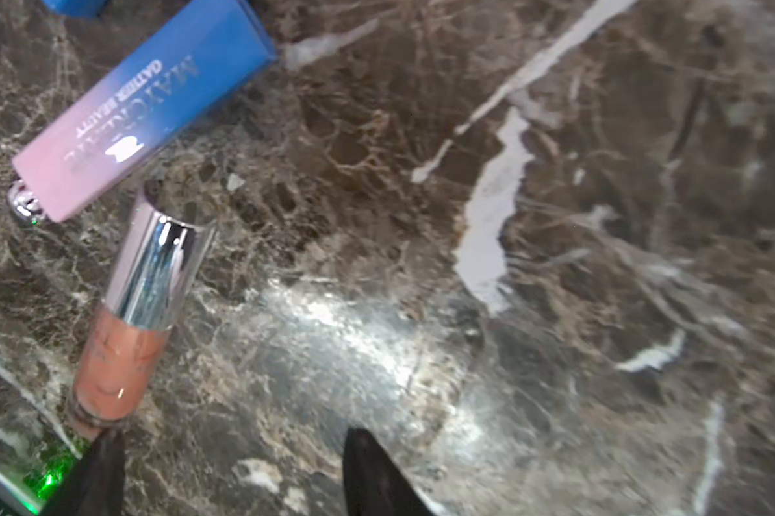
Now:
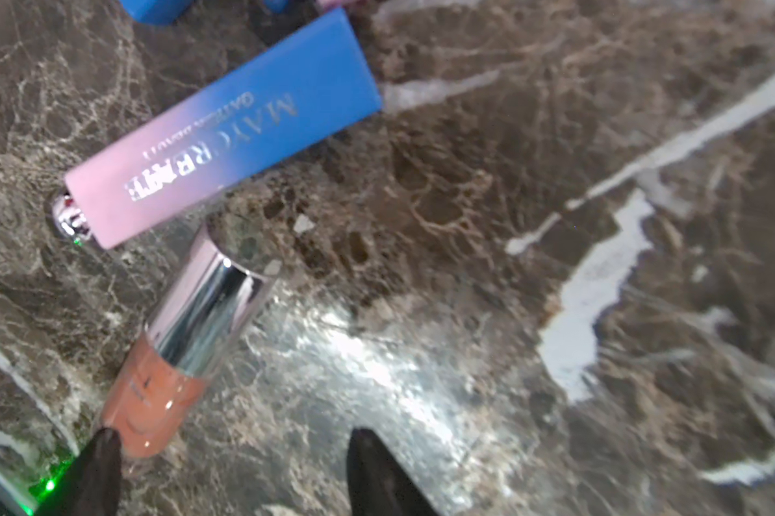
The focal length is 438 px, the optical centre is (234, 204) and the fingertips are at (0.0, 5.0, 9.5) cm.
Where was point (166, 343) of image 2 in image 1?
[121, 303]
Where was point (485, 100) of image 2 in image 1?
[371, 46]
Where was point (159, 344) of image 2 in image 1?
[114, 305]
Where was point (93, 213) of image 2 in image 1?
[41, 190]
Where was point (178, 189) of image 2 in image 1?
[110, 157]
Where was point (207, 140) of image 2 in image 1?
[127, 108]
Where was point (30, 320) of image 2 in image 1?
[6, 311]
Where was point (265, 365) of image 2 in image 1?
[220, 322]
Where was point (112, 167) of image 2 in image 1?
[51, 145]
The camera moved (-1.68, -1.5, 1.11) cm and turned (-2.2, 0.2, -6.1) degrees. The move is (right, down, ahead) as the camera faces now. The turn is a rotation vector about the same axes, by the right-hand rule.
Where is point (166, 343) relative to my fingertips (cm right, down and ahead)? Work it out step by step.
In image 1: (121, 303)
Lens distortion: small
Corrected for the turn = (121, 303) rotated by (2.2, -0.2, 6.1) degrees = (111, 273)
Shift in y = 273 − 343 = -70 px
Pixels from centre = 273 − 204 = 69 px
Depth = (focal length × move down − pixels from centre × move ahead) ÷ shift = (438 × (-1.5) − 69 × 1.11) ÷ (-70) = (-657 − 76.59) ÷ (-70) = -733.59 ÷ (-70) = 10.5 cm
Right of the camera ≈ -1.6 cm
Down from the camera ≈ 3.1 cm
Offset = (right, down, depth) − fingertips = (-1.6, 3.1, 10.5) − (0.0, 5.0, 9.5) = (-1.6, -1.9, 1.0) cm
Between the fingers? no
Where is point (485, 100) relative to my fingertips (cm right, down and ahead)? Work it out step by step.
In image 1: (371, 46)
Lens distortion: small
Corrected for the turn = (371, 46) rotated by (2.2, -0.2, 6.1) degrees = (388, 43)
Shift in x = 388 − 485 = -97 px
Pixels from centre = 388 − 234 = 154 px
Depth = (focal length × move right − pixels from centre × move ahead) ÷ shift = (438 × (-1.68) − 154 × 1.11) ÷ (-97) = (-735.84 − 170.94) ÷ (-97) = -906.78 ÷ (-97) = 9.3 cm
Right of the camera = (x − centre x) × depth ÷ focal length = (485 − 234) × 9.3 ÷ 438 = 5.3 cm
Down from the camera = (y − centre y) × depth ÷ focal length = (100 − 204) × 9.3 ÷ 438 = -2.2 cm
Offset = (right, down, depth) − fingertips = (5.3, -2.2, 9.3) − (0.0, 5.0, 9.5) = (5.3, -7.2, -0.2) cm
Between the fingers? no
